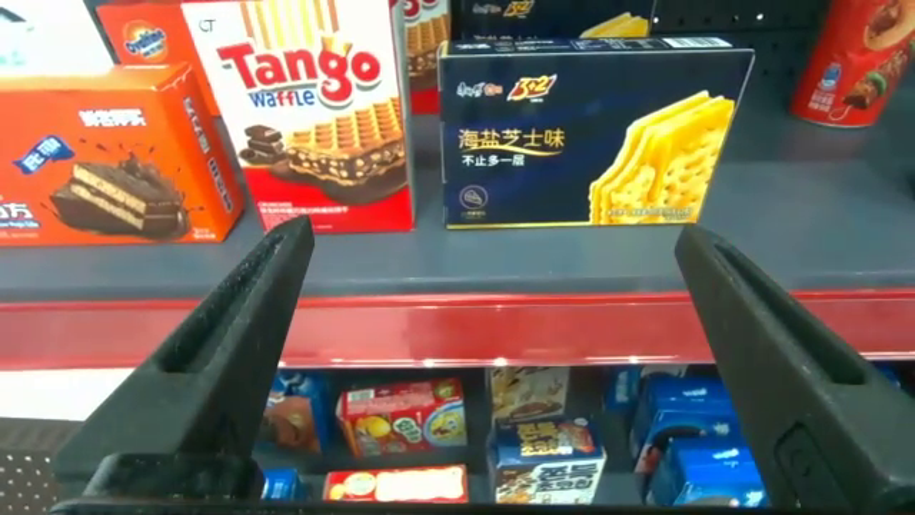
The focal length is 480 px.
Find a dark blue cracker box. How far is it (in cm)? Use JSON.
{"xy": [586, 120], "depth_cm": 25.6}
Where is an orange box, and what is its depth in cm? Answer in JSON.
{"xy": [119, 178], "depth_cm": 27.5}
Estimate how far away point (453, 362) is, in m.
0.277
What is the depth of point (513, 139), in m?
0.262
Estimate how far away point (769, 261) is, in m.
0.277
